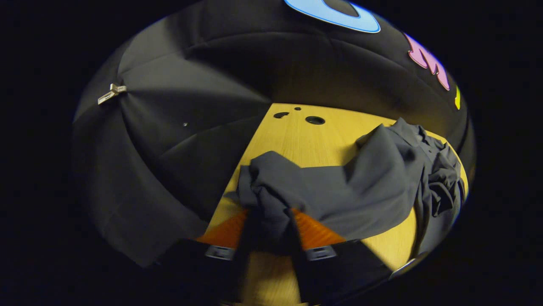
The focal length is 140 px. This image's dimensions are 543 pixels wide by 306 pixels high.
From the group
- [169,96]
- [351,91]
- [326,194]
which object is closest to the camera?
[326,194]

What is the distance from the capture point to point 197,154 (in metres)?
0.362

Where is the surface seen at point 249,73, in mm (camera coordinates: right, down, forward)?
(-58, -251, 296)

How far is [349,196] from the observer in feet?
0.483

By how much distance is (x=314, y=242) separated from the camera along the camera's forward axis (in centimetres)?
7.6

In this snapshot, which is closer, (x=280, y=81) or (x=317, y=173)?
(x=317, y=173)

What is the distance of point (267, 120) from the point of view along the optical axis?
12.71 inches

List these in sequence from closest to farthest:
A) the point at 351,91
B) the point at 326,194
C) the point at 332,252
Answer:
the point at 332,252 → the point at 326,194 → the point at 351,91

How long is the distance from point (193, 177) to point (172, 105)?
254 mm

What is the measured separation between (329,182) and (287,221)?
0.087m

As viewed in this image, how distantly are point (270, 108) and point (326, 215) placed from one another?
1.144ft

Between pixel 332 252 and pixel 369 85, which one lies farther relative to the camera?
pixel 369 85

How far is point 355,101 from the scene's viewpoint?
330 mm

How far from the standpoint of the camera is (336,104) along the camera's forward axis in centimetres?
35.9

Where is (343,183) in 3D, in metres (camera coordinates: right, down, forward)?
(0.100, 0.043, 0.165)

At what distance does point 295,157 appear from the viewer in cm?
22.1

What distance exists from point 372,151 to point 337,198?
109 mm

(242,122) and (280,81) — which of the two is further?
(242,122)

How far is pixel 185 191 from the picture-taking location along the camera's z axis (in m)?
0.367

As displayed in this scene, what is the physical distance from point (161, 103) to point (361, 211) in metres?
0.470

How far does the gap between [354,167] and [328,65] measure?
0.291 metres

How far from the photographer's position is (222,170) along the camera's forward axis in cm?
42.1

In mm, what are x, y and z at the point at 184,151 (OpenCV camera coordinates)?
(-249, -16, 333)
